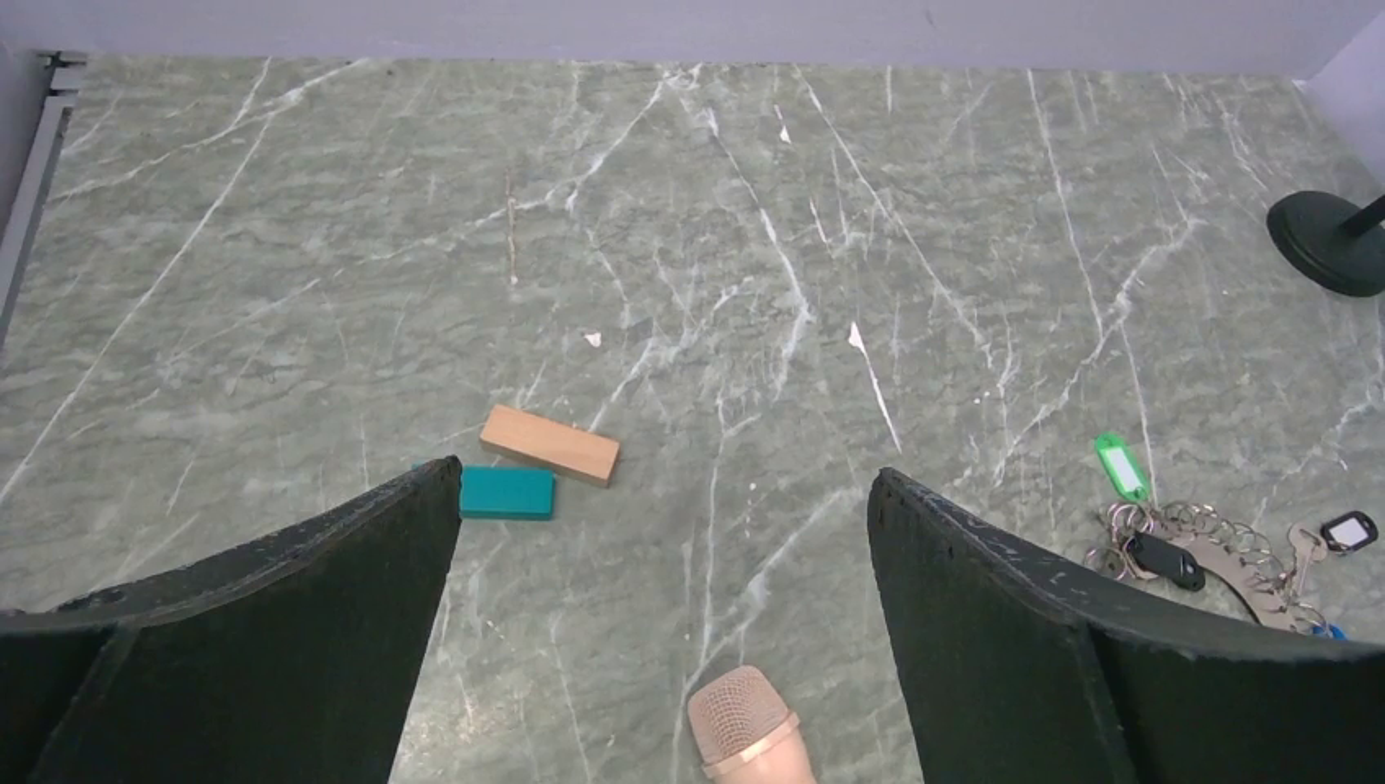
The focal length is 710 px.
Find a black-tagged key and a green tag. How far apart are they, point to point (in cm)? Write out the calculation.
Black-tagged key: pixel (1162, 556), depth: about 42.6 cm
Green tag: pixel (1117, 461), depth: about 46.8 cm
Difference across the image: about 5.4 cm
Depth difference = 46.8 - 42.6 = 4.2 cm
Straight-line distance = sqrt(difference across the image^2 + depth difference^2) = sqrt(5.4^2 + 4.2^2) = 6.8 cm
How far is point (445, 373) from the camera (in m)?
0.422
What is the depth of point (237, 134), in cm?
48.3
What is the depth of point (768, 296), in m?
0.489
